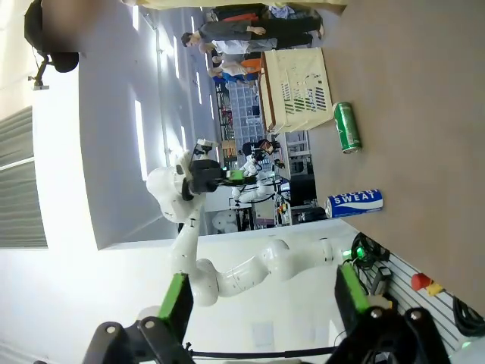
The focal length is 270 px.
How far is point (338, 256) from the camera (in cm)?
100.1
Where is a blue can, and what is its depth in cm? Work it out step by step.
Pixel: (355, 203)
Edge pixels: (352, 193), (355, 214)
Size in the image = √((355 − 352)² + (214 − 193)²) = 21 px
Physical size ≈ 4.6 cm
Depth = focal length × physical size / size in the image = 270 × 4.6 / 21 = 59.1 cm
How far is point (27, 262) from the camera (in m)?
2.331
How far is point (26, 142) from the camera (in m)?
2.229
